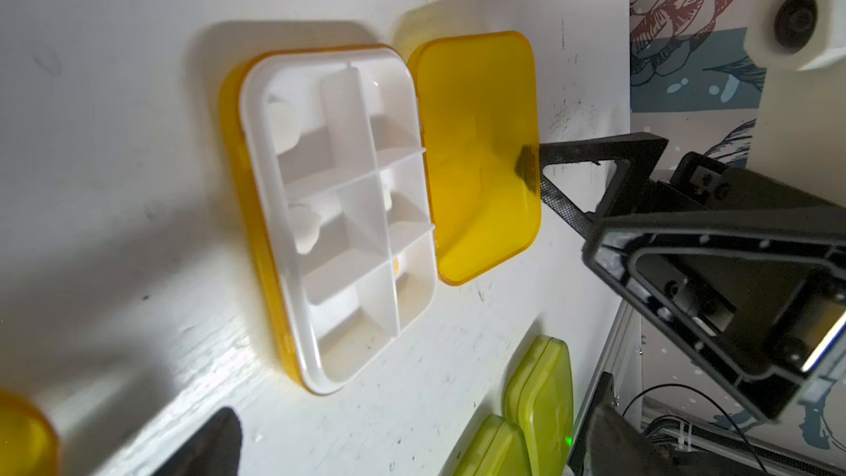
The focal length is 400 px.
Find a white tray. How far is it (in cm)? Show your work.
Location: (377, 285)
Edge pixels: (317, 52), (377, 353)
Span in the image = sqrt((377 - 317)^2 + (353 - 52)^2) = 307 px
True span ≈ 9.8 cm
Distance = focal length * true span / span in the image = 400 * 9.8 / 307 = 12.8 cm
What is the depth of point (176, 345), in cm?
10.1
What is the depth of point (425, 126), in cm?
16.2
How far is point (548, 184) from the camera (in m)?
0.21
